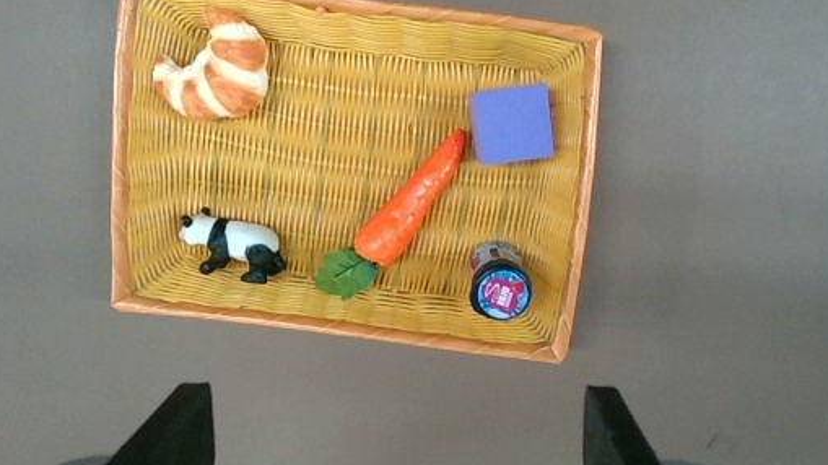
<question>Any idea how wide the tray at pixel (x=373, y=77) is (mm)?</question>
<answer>About 276 millimetres across.</answer>
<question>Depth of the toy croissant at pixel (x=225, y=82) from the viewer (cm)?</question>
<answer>It's roughly 52.3 centimetres from the lens.</answer>
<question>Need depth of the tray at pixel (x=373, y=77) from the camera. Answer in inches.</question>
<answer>Roughly 22.5 inches.</answer>
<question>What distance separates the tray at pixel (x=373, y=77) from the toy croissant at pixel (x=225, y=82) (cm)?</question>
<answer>Approximately 12.8 centimetres.</answer>
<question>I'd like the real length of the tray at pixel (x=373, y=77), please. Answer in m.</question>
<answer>I make the tray at pixel (x=373, y=77) about 0.398 metres.</answer>
